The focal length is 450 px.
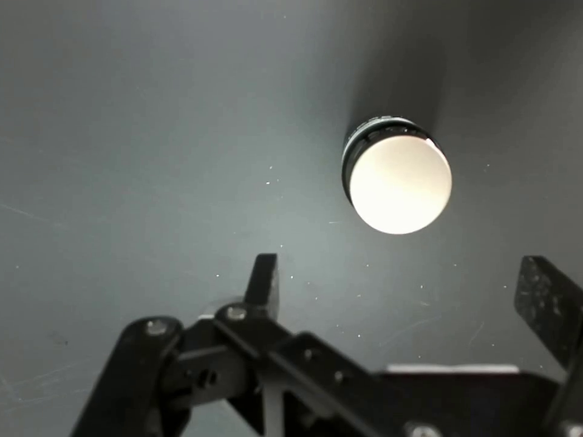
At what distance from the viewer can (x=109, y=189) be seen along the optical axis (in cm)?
38.3

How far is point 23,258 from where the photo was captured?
0.412 m

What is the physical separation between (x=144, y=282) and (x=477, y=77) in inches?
12.76

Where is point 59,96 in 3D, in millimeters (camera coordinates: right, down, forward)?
(-182, -96, 363)

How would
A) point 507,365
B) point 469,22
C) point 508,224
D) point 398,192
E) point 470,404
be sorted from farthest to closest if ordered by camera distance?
point 507,365
point 508,224
point 469,22
point 398,192
point 470,404

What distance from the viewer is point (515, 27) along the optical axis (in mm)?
311

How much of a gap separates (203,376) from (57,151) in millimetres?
327

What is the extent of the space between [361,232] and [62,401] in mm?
343

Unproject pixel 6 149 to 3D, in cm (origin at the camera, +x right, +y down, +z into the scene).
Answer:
(-23.4, -5.7, 38.2)

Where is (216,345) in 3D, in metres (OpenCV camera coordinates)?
(-0.018, 0.031, 0.112)

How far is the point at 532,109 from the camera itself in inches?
12.86

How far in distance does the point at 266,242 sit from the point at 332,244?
5.7cm

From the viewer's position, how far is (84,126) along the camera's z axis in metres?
0.369

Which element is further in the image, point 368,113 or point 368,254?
point 368,254

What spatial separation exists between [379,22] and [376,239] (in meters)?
0.168

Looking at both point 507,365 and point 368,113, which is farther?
point 507,365

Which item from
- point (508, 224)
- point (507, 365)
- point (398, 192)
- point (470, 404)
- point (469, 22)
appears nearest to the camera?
point (470, 404)

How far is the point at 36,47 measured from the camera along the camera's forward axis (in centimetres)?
35.3

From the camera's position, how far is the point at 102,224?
1.292 ft

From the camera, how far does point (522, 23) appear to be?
0.310m

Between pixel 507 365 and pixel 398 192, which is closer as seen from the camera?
pixel 398 192

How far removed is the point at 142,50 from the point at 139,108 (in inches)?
1.74

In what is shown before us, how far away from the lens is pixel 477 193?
0.350m
